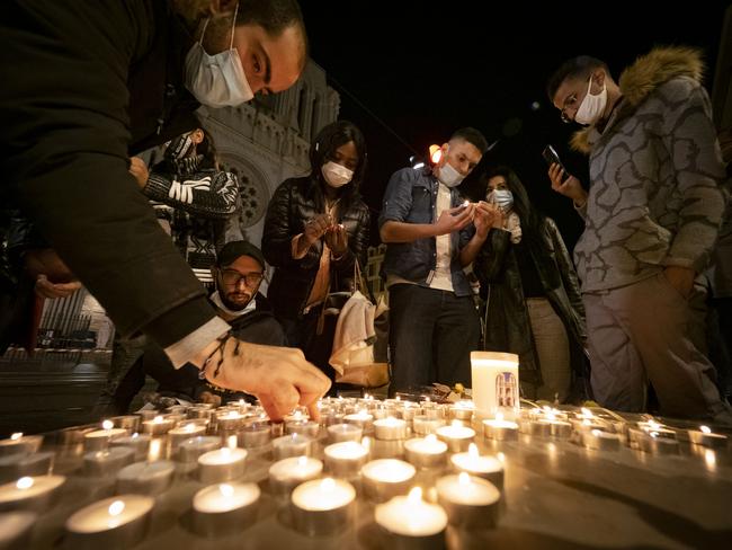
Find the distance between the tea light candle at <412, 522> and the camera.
20.4 cm
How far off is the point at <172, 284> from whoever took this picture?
26.3 cm
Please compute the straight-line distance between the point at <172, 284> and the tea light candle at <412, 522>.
21.2 cm
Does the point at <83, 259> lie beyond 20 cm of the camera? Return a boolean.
true
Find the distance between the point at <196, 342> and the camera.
27.0 cm
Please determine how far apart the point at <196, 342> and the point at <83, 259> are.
9.1 cm
